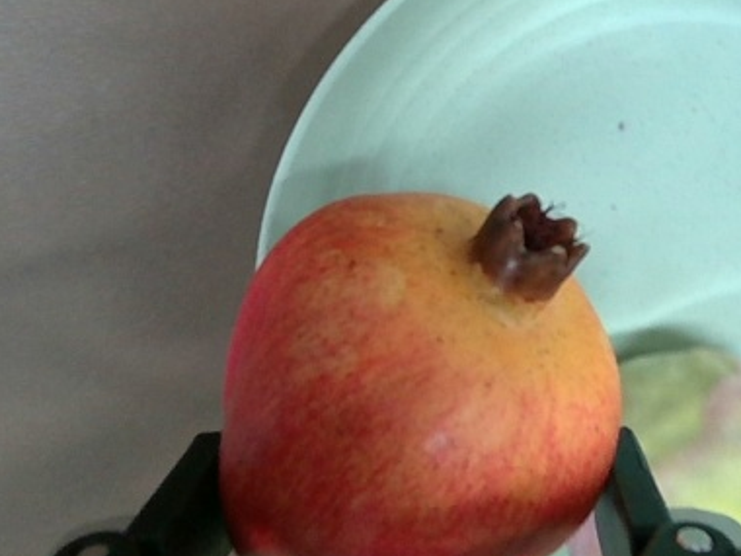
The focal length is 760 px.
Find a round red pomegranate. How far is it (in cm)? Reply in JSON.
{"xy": [416, 404], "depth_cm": 10.9}
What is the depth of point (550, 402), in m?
0.116
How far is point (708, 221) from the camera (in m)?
0.217
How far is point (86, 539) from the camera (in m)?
0.112
